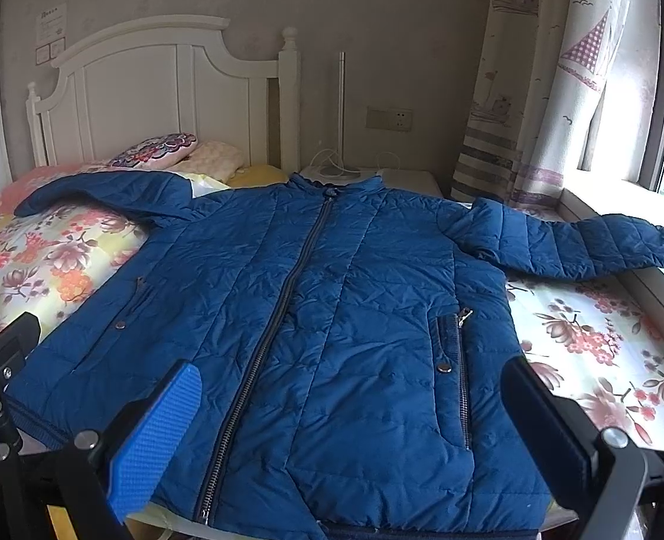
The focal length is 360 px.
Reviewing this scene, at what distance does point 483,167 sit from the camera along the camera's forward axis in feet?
3.45

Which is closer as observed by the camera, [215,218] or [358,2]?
[215,218]

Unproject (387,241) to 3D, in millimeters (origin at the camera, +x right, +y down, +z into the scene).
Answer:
(83, -42, 536)

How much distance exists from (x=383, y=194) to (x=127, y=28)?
4.634 feet

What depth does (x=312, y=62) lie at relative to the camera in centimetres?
122.5

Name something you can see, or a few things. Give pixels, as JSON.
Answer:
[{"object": "curtain", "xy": [542, 49]}]

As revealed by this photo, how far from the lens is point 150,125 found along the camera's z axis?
54.14 inches

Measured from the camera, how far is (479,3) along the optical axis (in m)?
1.00

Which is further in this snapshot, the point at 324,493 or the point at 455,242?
the point at 455,242

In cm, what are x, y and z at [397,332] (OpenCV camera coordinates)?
(6.6, 6.4, 36.4)

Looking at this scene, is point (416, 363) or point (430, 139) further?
point (430, 139)

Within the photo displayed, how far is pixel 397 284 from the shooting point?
0.43m

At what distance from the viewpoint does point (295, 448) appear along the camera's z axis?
243 mm

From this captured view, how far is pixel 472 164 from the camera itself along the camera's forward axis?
3.518 feet

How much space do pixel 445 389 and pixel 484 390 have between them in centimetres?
3.8

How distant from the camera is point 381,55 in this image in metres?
1.19

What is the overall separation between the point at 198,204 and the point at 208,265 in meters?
0.25

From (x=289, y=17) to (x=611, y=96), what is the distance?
1.14m
